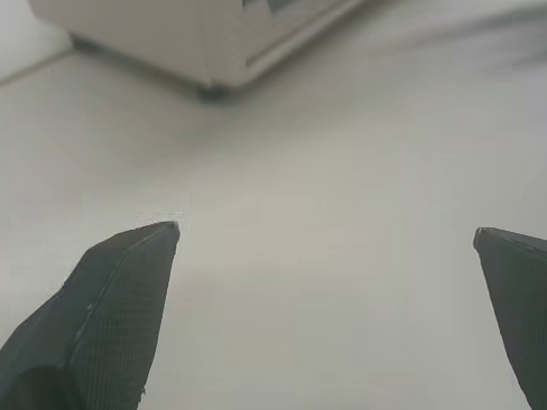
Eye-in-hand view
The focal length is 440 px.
checking depth order, pixel <136, 357> or pixel <317, 6> nearer the camera? Answer: Pixel <136, 357>
Pixel <543, 351> closer than pixel <311, 15>? Answer: Yep
Compared with pixel <541, 303>, is pixel <317, 16> farther from the camera? Answer: Yep
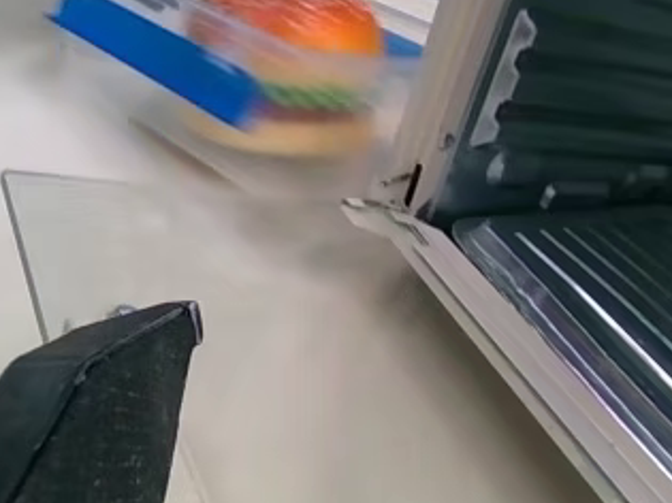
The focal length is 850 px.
checking depth order, pixel <483, 314> or pixel <615, 182> nearer the camera? Answer: Pixel <483, 314>
Compared with pixel <532, 212>, is pixel <218, 455> farther from the camera? Answer: Nope
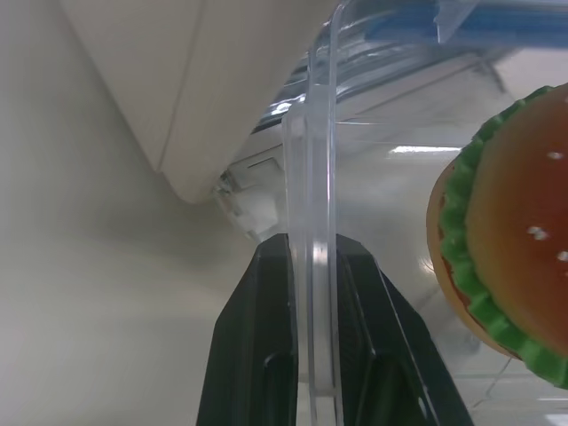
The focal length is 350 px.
checking depth order, pixel <361, 262> or pixel <485, 66> nearer the camera? Answer: Pixel <361, 262>
Compared with pixel <462, 302>, is pixel <530, 319> farther from the camera? Answer: Nope
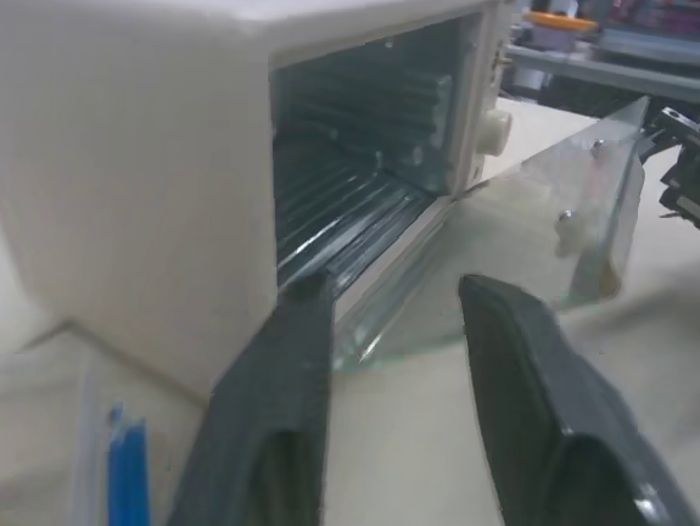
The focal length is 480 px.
checking depth order, pixel <351, 21> or pixel <104, 341> nearer the camera? Answer: Pixel <351, 21>
Compared with pixel <668, 65>, is pixel <683, 392> farther from the camera? Answer: Nope
